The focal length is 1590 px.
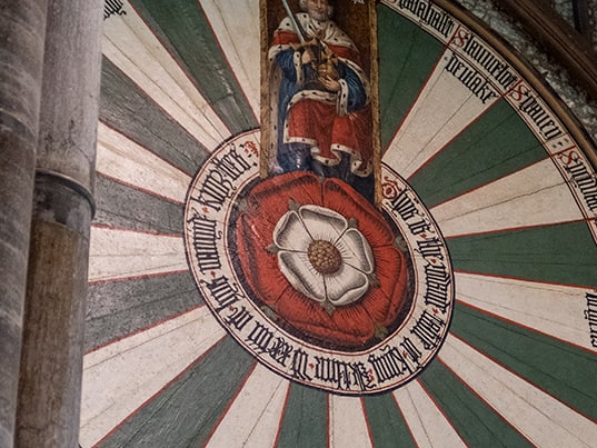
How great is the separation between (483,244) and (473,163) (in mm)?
339

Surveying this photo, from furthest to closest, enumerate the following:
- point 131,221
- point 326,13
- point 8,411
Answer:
point 326,13 → point 131,221 → point 8,411

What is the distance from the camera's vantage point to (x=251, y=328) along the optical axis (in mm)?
5334

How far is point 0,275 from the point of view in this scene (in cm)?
245

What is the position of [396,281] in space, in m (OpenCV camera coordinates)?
(0.35, 0.21, 5.75)

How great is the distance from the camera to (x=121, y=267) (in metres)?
5.12

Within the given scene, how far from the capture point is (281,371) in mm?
5295

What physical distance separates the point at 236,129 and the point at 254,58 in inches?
13.3

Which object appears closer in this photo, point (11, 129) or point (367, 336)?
point (11, 129)

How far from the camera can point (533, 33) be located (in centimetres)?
662

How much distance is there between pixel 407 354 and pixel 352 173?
0.72 m

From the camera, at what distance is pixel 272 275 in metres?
5.50

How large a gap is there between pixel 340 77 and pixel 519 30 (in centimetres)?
102

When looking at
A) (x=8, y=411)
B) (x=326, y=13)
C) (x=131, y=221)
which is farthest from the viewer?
(x=326, y=13)

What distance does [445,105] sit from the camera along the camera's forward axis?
20.3 ft

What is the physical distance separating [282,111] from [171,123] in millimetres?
514

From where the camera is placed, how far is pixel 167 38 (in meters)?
5.64

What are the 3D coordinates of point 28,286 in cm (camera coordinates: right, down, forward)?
(-45, 10, 266)

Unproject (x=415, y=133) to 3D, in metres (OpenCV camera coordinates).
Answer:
(0.45, -0.34, 6.08)

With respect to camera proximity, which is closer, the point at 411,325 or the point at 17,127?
the point at 17,127

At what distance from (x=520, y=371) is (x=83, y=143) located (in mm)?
3233

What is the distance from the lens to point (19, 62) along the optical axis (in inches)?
104

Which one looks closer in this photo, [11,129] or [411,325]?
[11,129]
